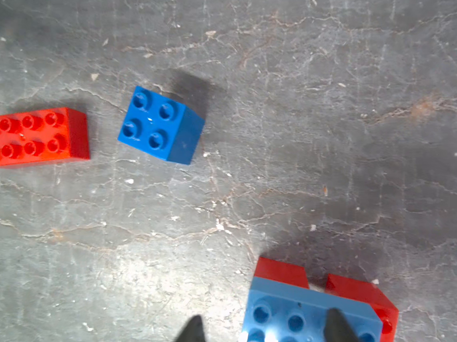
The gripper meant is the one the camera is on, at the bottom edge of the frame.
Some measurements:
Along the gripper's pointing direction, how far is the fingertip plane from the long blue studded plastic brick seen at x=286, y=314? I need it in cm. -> 2.5 centimeters
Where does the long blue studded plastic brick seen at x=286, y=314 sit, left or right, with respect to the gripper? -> right
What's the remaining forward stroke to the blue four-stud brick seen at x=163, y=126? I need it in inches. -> 3.5 inches
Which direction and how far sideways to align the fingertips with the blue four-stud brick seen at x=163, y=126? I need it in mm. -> 58 millimeters left
